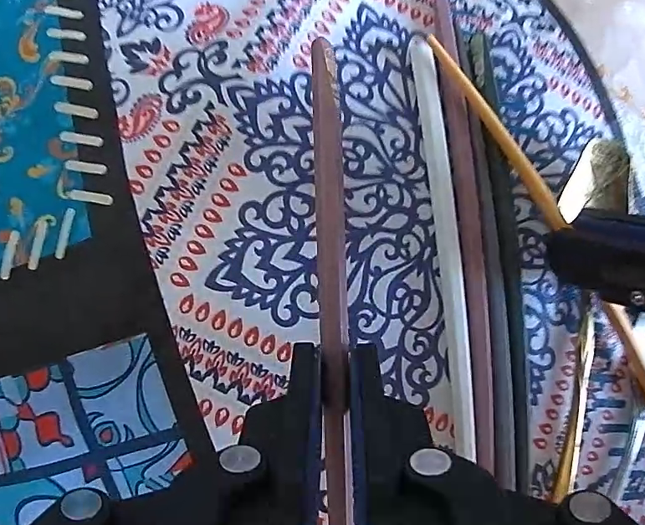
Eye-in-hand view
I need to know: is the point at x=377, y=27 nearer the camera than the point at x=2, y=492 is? no
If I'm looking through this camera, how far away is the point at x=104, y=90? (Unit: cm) 14.5
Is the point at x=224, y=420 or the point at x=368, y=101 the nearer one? point at x=224, y=420
